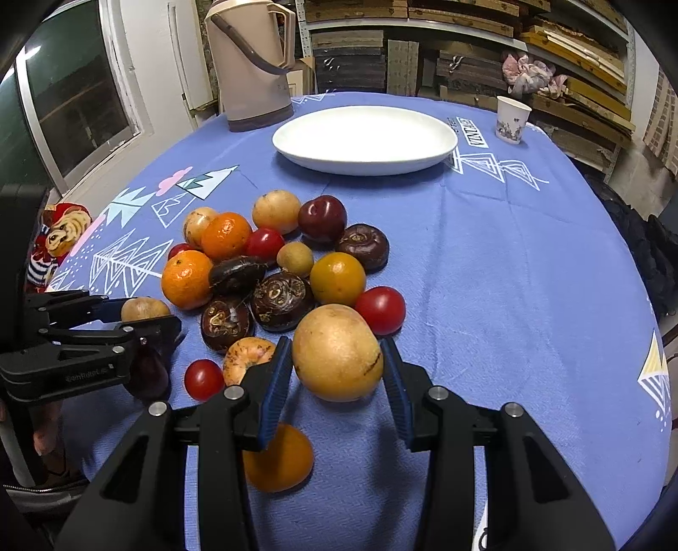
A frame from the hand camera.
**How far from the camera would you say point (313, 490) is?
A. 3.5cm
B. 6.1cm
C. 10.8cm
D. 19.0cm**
C.

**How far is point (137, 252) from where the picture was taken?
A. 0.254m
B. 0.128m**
A.

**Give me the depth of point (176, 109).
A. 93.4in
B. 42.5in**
B.

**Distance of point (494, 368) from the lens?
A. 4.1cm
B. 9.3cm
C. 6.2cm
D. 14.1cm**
D.

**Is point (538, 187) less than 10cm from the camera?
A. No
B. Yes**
A.

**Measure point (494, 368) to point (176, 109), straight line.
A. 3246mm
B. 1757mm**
B.

